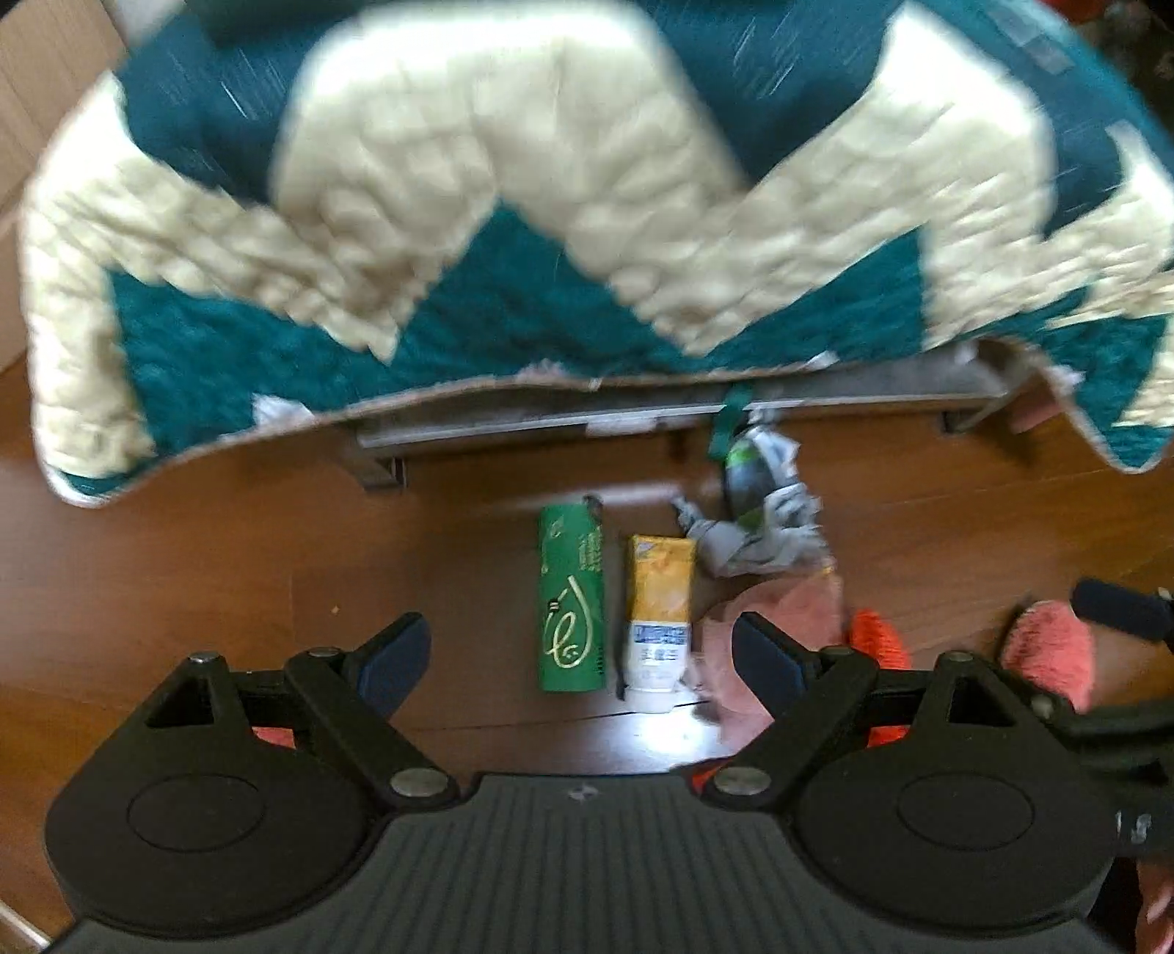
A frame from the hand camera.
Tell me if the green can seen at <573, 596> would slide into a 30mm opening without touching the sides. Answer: No
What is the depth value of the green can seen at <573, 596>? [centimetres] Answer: 39.4
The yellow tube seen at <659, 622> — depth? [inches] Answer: 15.4
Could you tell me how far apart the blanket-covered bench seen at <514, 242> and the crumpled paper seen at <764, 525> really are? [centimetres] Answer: 27.5
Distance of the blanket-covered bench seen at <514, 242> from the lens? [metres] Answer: 0.156
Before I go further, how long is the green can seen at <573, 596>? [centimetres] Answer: 14.1
